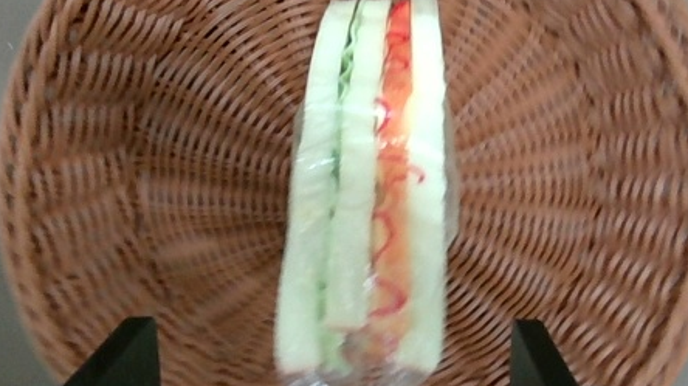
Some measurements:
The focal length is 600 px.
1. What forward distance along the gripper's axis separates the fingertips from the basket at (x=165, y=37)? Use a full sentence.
The along-axis distance from the fingertips to the basket at (x=165, y=37) works out to 11.4 cm.
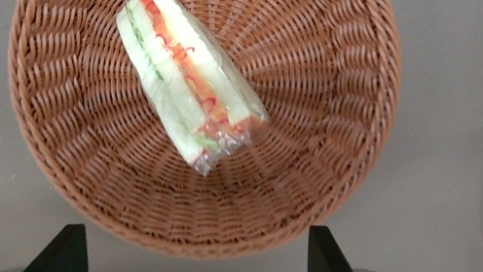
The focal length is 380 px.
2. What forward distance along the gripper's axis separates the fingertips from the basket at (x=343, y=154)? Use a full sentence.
The along-axis distance from the fingertips to the basket at (x=343, y=154) works out to 14.2 cm.
